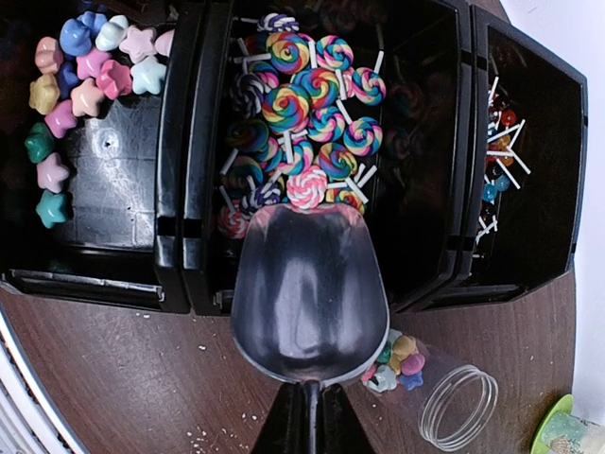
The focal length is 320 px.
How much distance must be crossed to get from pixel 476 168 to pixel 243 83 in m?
0.13

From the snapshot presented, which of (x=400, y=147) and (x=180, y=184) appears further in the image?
(x=400, y=147)

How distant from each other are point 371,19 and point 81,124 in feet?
0.59

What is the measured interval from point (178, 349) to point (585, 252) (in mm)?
606

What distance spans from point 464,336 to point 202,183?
0.33 metres

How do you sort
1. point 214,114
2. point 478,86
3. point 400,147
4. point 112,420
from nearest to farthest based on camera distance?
point 214,114, point 478,86, point 400,147, point 112,420

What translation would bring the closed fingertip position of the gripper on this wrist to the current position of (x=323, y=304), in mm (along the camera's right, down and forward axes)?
(4, -25, 25)

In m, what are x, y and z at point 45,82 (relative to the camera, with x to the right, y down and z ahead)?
(-0.139, -0.075, 0.119)

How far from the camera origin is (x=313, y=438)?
0.07m

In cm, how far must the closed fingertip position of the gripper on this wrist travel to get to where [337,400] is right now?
1.7

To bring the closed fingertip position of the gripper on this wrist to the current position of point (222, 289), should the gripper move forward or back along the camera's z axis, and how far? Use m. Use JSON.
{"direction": "forward", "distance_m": 0.058}

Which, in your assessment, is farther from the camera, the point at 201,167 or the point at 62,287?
the point at 62,287

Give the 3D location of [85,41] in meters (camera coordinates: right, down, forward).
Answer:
(-0.117, -0.097, 0.122)

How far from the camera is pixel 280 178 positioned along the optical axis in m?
0.18

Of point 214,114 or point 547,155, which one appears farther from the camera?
point 547,155

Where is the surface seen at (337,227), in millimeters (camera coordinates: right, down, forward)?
(14, 1, 146)

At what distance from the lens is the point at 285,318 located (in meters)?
0.11

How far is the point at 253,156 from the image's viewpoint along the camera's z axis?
0.17 metres

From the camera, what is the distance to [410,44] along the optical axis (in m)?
0.17

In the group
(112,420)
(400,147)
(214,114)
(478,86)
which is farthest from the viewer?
(112,420)

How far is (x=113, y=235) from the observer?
17.4 centimetres

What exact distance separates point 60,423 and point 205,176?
27.8 cm

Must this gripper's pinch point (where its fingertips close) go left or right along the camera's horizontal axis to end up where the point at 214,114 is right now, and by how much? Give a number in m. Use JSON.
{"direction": "left", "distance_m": 0.036}

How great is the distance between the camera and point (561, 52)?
327mm

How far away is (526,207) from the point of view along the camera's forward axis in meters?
0.22

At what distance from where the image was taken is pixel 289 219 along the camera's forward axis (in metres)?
0.15

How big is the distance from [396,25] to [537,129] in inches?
5.71
